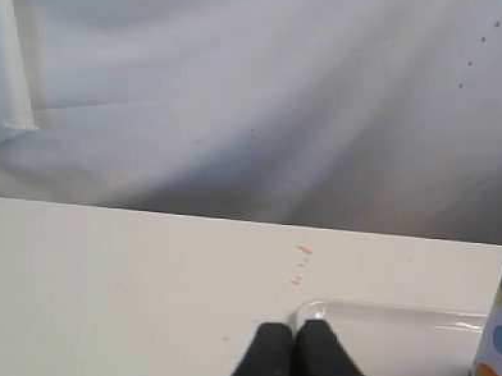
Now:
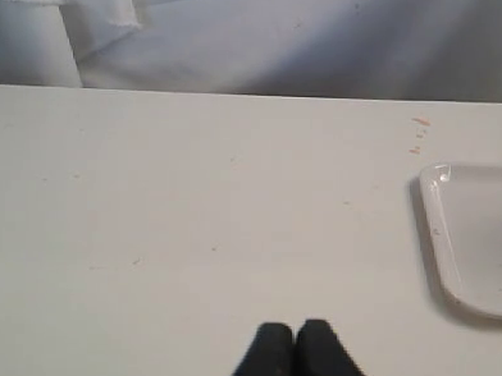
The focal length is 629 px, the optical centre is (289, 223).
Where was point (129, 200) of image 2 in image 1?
[5, 330]
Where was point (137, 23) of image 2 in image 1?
[34, 126]
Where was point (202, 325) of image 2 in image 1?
out of view
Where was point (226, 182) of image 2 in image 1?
[108, 311]
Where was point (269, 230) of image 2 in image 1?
[147, 369]
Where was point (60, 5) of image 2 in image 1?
out of view
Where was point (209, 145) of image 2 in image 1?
[96, 267]
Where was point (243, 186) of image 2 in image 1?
[126, 316]
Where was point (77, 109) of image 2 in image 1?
out of view
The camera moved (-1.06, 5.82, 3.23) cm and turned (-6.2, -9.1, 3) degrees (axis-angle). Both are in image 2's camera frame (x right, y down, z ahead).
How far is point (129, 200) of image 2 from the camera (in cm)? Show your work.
Same point in image 1: (5, 330)
Lens distortion: small
Corrected for the turn = (5, 330) rotated by (6.2, 9.1, -3) degrees = (125, 268)
Shift in y = 268 − 200 = 68 px
Pixels from centre = 268 − 223 = 45 px
Depth = (focal length × move down − pixels from centre × move ahead) ÷ shift = (629 × 5.82 − 45 × 3.23) ÷ 68 = (3660.78 − 145.35) ÷ 68 = 3515.43 ÷ 68 = 51.7 cm
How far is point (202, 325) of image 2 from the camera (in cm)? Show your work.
Same point in image 1: out of view, so can't triangulate
Estimated depth ≈ 39.5 cm
